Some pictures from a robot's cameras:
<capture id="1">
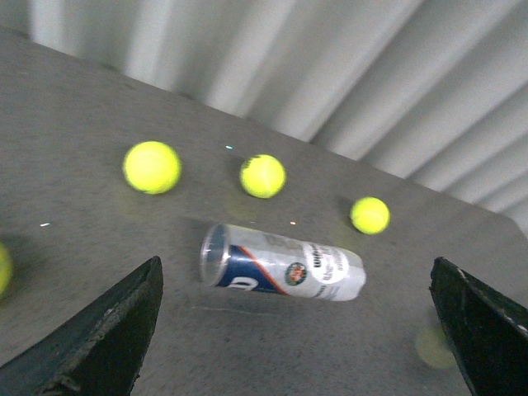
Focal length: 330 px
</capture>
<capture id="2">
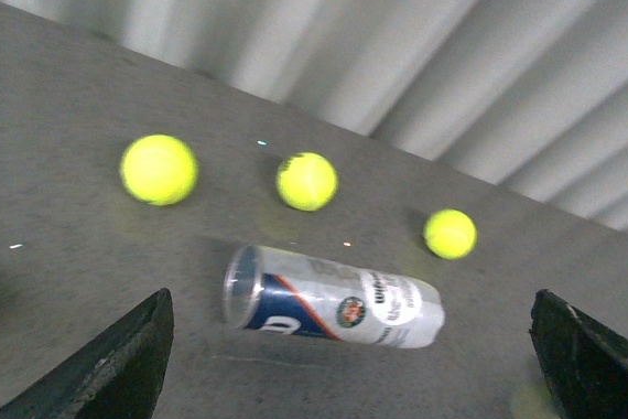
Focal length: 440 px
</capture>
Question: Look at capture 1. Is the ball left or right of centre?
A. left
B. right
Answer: A. left

